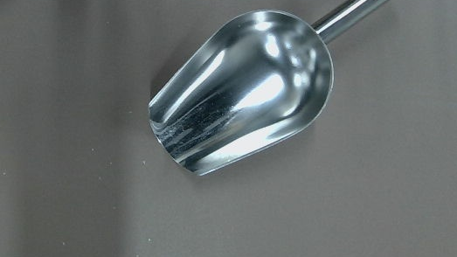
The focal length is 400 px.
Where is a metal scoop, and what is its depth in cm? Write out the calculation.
Position in the image: (256, 84)
Edges: (274, 11), (322, 108)
Apparent size = √((322 − 274)² + (108 − 11)²) = 108 px
Real size ≈ 7.9 cm
Distance = focal length × real size / apparent size = 400 × 7.9 / 108 = 29.3 cm
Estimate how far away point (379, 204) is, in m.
0.334
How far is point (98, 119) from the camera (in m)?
0.334
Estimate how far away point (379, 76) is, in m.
0.339
